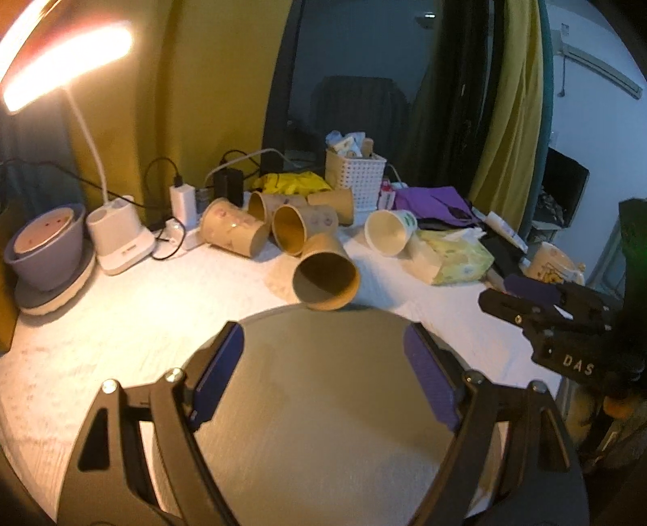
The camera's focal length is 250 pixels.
For the brown paper cup @ (227,227) versus the white basket @ (362,176), closer to the camera is the brown paper cup.
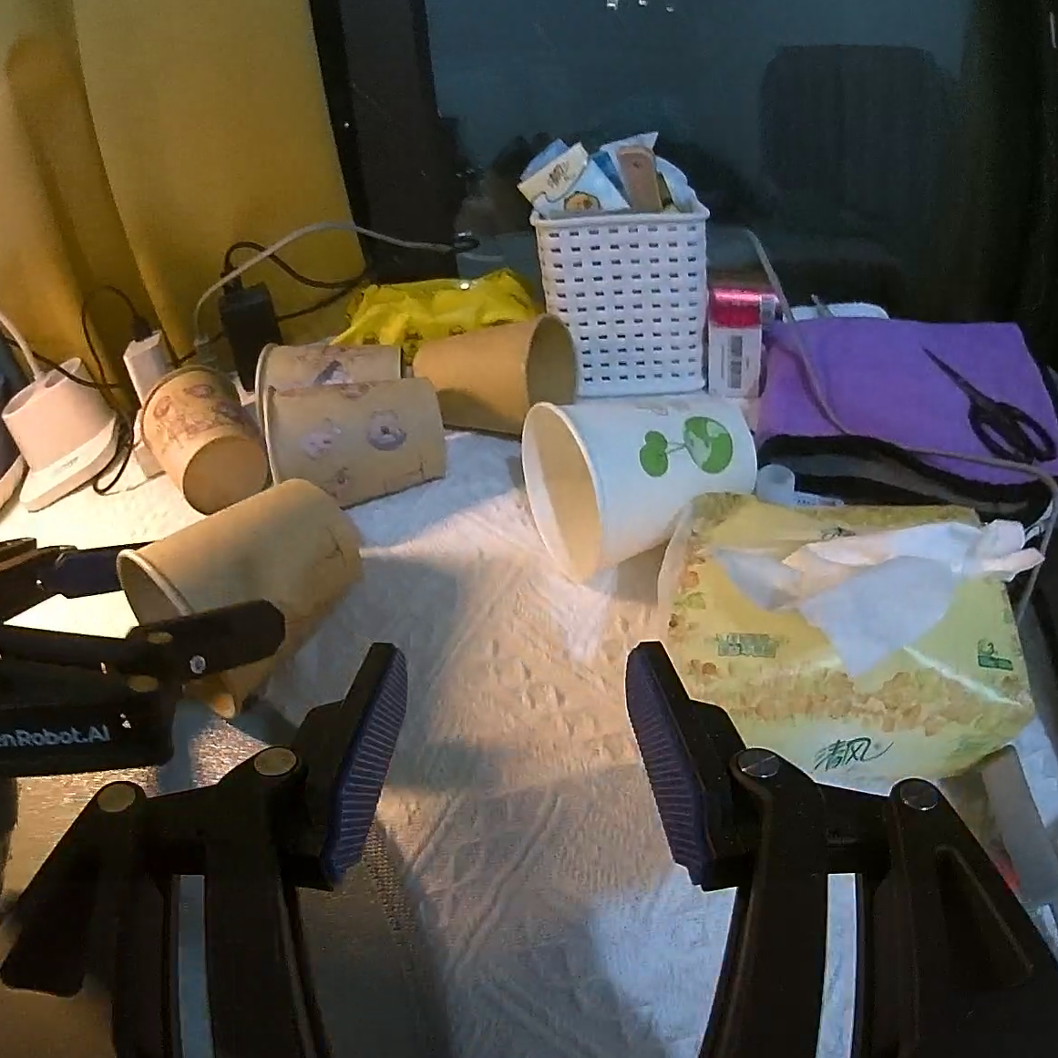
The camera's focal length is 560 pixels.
For the white basket @ (626,279) versus the yellow tissue pack @ (950,694), closer to the camera is the yellow tissue pack.
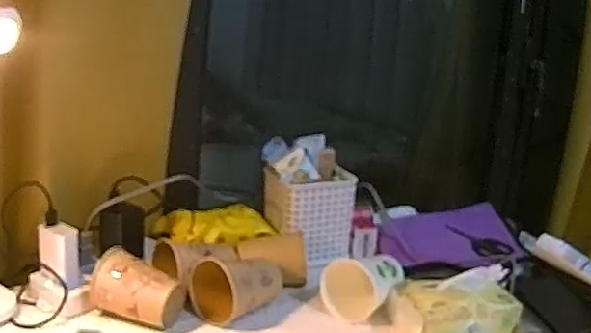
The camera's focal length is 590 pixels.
For the white basket @ (318,211) versus the white cup @ (356,286), closer to the camera is the white cup.
